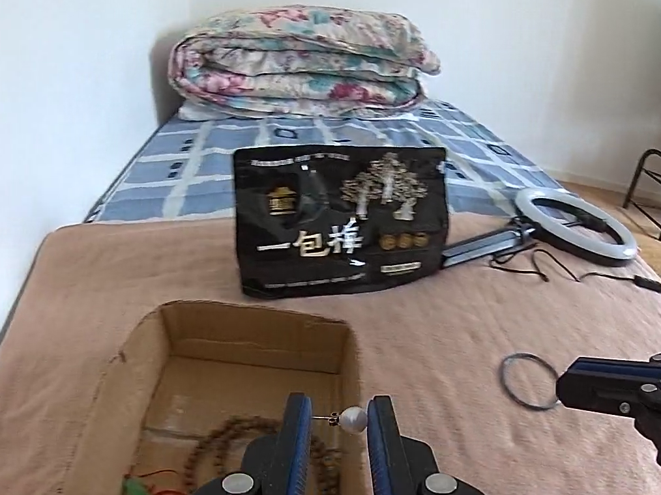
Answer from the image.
### If you counted objects on each side of the photo's vertical midline, which side's count, right or left, would leave out the cardboard box at x=198, y=365?
right

### Would a person facing the camera need to reach to their right to get the cardboard box at x=198, y=365?
yes

